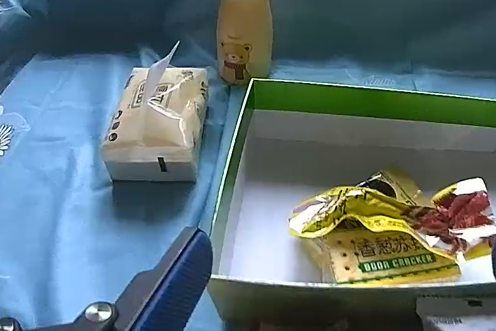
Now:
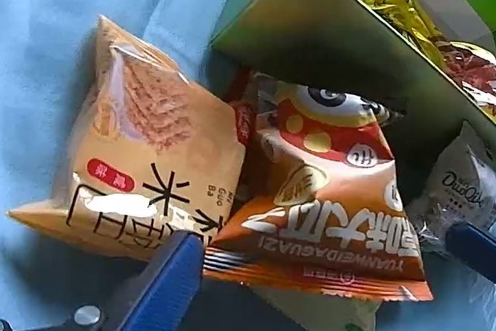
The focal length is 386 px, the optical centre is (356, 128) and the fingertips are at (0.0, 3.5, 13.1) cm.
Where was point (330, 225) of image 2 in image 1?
out of view
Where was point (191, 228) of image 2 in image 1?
out of view
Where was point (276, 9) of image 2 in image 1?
[227, 300]
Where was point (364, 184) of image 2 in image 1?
out of view
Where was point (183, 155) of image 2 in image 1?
out of view
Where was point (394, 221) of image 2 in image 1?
out of view
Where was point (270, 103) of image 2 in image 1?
out of view
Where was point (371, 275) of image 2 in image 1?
out of view
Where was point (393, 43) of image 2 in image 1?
[299, 292]
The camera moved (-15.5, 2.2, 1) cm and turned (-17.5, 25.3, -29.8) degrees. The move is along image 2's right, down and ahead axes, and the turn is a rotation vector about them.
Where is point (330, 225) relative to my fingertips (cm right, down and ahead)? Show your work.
In image 1: out of view, so can't triangulate
Estimated depth ≈ 11.7 cm
Right of the camera = (x - centre x) * depth / focal length = (330 - 356) * 11.7 / 386 = -0.8 cm
Down from the camera = (y - centre y) * depth / focal length = (225 - 128) * 11.7 / 386 = 2.9 cm
Offset = (right, down, depth) - fingertips = (-0.8, 2.9, 11.7) - (0.0, 3.5, 13.1) = (-0.8, -0.6, -1.4) cm
Between the fingers? yes
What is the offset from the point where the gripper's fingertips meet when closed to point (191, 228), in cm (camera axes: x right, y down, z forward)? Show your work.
In image 1: out of view, so can't triangulate
Estimated depth ≈ 11.2 cm
Right of the camera ≈ -5.3 cm
Down from the camera ≈ 3.2 cm
Offset = (right, down, depth) - fingertips = (-5.3, 3.2, 11.2) - (0.0, 3.5, 13.1) = (-5.3, -0.3, -1.9) cm
Between the fingers? no
